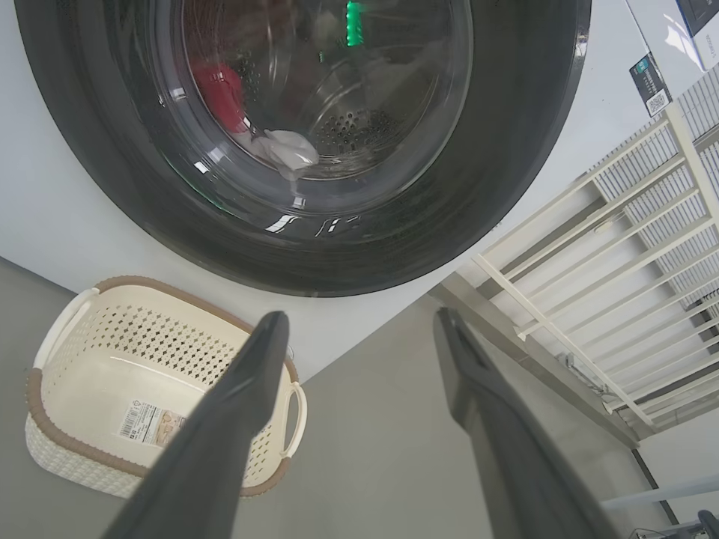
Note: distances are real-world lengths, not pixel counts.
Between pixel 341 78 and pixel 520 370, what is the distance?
1.833m

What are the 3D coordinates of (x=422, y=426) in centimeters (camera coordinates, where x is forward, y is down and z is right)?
(96.4, 42.9, 17.2)

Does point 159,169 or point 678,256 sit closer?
point 159,169

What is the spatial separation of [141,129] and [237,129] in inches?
5.64

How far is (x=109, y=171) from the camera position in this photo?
1.232 feet

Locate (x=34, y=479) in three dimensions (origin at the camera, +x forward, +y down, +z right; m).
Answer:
(0.382, 0.237, -0.367)

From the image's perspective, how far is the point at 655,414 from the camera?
2479 millimetres

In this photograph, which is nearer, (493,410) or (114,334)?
(493,410)

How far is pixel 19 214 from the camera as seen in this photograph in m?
0.442

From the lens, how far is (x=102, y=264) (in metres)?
0.493

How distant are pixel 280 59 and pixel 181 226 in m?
0.244

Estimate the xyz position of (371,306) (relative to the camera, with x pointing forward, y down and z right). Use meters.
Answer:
(0.560, 0.059, 0.020)

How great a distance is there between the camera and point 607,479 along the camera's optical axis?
1.884m

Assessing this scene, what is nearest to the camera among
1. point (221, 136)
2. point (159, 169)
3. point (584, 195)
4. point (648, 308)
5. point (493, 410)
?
point (493, 410)

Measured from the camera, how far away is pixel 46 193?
428mm

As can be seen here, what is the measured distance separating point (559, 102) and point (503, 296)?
179.6 cm

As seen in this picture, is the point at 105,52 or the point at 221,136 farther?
the point at 221,136

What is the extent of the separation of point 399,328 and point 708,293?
1.771 meters

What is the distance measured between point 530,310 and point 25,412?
6.523ft

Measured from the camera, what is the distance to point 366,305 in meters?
0.558

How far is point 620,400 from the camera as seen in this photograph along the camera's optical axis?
236.2cm

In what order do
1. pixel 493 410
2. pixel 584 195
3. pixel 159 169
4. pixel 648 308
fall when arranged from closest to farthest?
pixel 493 410 → pixel 159 169 → pixel 584 195 → pixel 648 308

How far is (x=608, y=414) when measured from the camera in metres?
2.345
